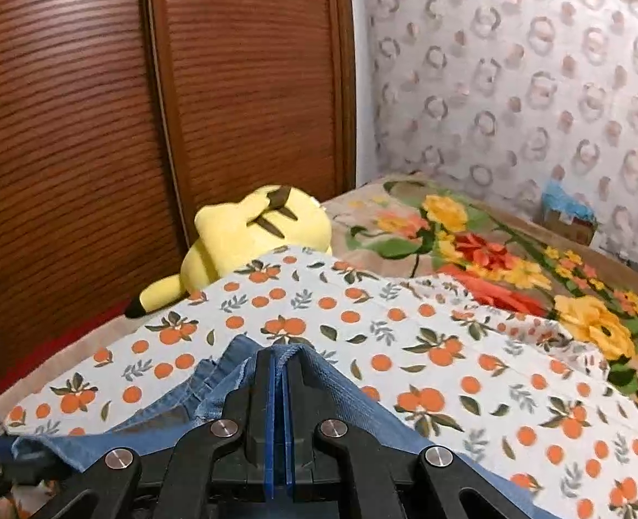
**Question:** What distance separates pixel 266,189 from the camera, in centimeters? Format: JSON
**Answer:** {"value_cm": 83.4}

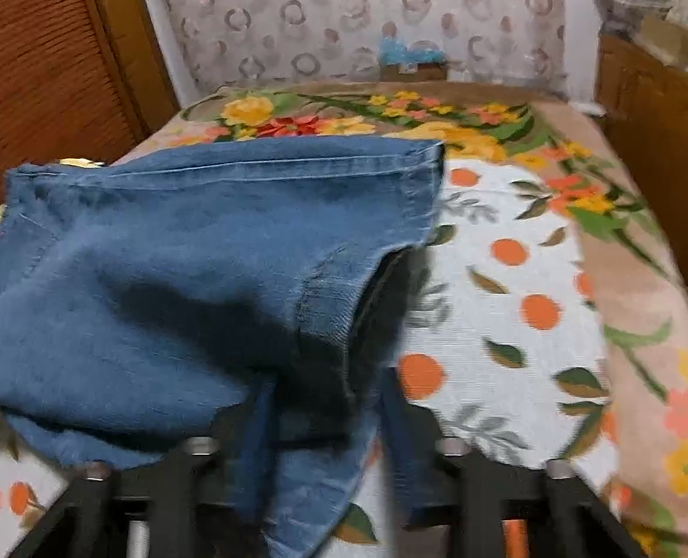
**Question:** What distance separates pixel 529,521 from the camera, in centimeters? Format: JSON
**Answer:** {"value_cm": 6.4}

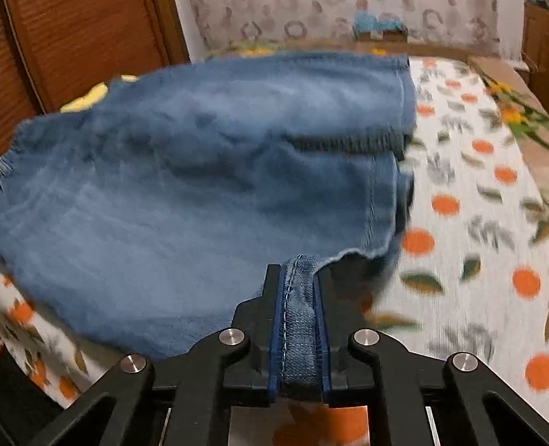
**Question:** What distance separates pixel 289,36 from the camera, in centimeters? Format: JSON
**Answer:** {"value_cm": 196.2}

